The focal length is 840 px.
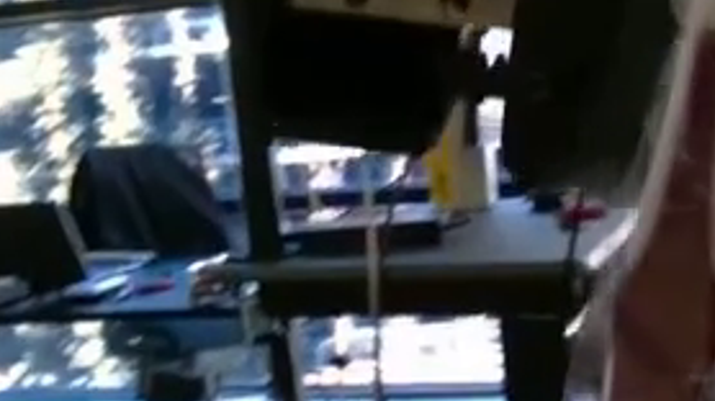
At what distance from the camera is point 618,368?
0.086 meters

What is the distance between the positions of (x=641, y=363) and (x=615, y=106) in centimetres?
6.4

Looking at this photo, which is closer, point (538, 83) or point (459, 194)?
point (538, 83)

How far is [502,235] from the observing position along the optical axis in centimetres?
105.1

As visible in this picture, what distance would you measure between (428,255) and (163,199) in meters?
2.165

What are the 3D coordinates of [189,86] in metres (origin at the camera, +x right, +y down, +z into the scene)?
(-0.622, -0.423, 3.405)

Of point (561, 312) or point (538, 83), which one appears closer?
point (538, 83)

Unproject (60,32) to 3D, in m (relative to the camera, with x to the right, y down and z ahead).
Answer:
(-1.111, -0.626, 3.506)

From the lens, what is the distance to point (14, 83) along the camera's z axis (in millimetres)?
3576

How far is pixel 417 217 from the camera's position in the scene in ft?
3.590

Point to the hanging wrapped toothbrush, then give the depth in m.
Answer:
(651, 376), 0.085 m

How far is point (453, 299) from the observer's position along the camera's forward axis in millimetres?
901

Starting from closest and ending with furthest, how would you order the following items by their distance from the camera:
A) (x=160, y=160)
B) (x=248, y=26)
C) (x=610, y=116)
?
(x=610, y=116) → (x=248, y=26) → (x=160, y=160)

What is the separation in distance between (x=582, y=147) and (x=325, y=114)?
0.191ft

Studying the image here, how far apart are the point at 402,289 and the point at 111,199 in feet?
7.242

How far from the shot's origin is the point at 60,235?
7.594 feet

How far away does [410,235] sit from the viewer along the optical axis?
1.045 meters

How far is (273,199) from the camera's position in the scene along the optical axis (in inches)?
41.94
